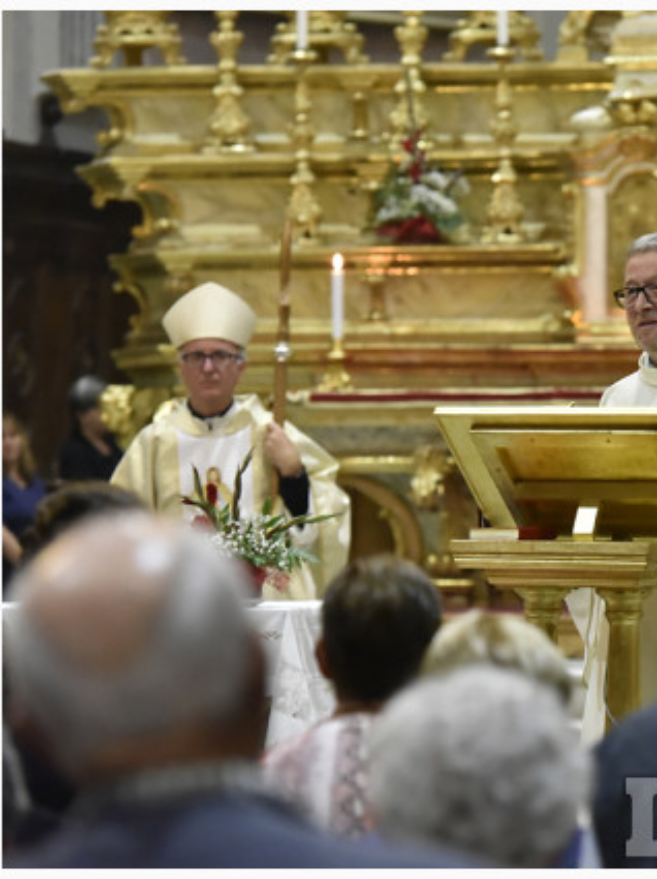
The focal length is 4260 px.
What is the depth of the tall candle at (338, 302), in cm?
1553.8
